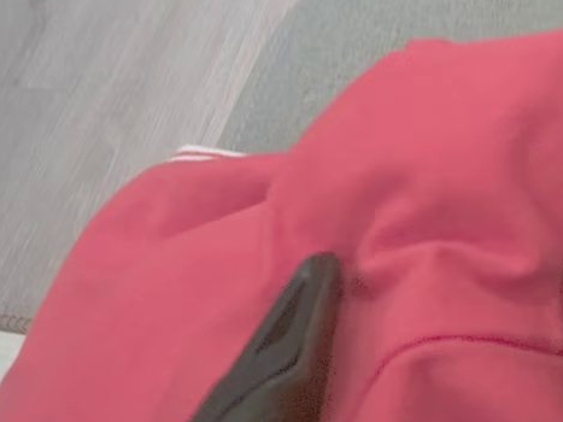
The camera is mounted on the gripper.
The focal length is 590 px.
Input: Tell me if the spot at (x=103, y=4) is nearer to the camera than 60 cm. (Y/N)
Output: N
